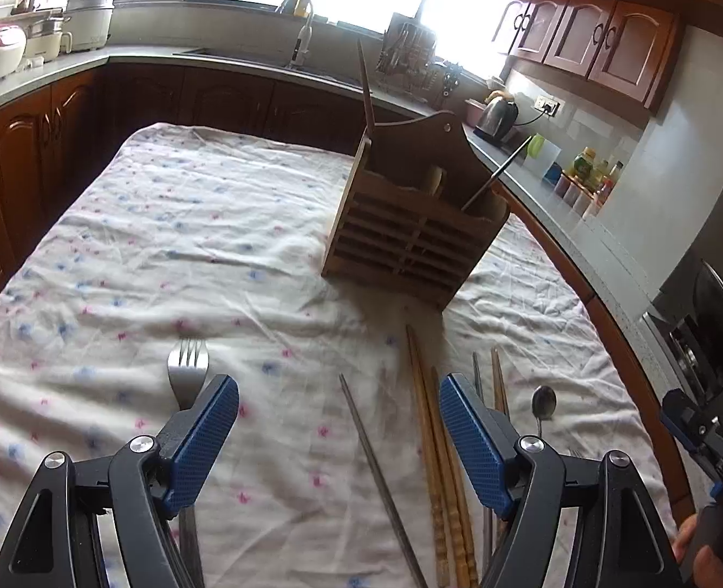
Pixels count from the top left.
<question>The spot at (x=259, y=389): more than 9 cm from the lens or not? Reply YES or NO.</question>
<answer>YES</answer>
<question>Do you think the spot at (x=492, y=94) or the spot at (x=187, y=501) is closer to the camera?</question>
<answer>spot at (x=187, y=501)</answer>
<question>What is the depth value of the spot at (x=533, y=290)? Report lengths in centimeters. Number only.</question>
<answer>49.1</answer>
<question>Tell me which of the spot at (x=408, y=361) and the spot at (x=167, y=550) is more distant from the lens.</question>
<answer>spot at (x=408, y=361)</answer>
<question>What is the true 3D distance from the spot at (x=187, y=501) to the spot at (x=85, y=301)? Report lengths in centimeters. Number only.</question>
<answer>22.8</answer>
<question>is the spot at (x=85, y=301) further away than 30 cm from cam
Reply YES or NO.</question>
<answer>NO</answer>
